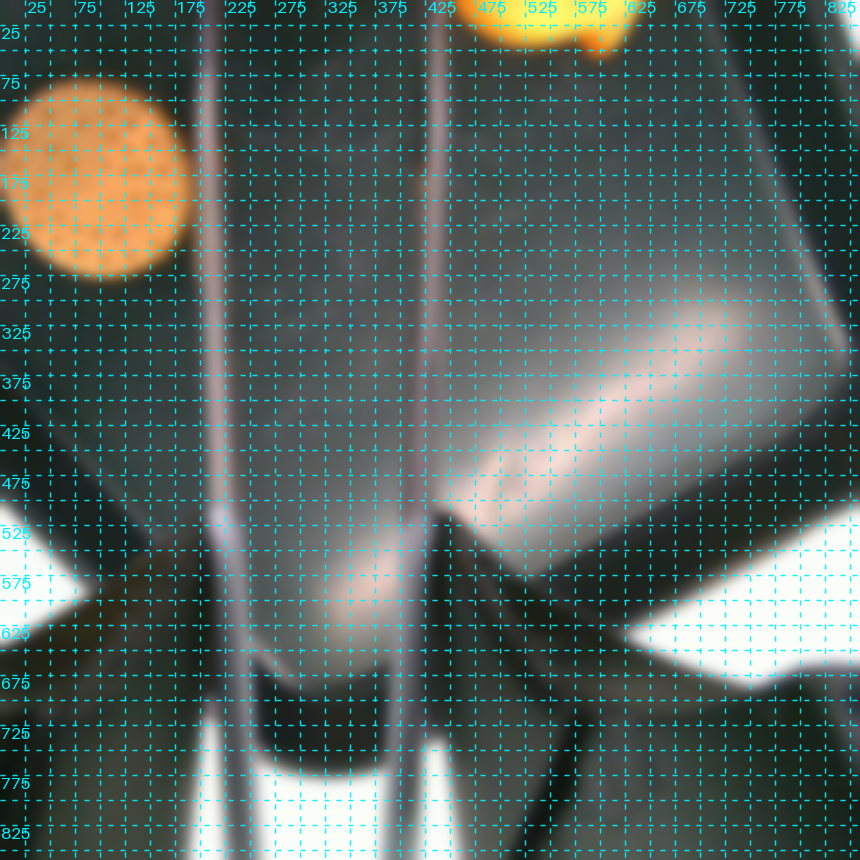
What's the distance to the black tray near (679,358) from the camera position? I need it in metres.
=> 0.231m
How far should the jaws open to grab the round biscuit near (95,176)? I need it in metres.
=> 0.048m
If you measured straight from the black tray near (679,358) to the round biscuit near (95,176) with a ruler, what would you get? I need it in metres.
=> 0.174m
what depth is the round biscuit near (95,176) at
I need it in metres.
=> 0.193m
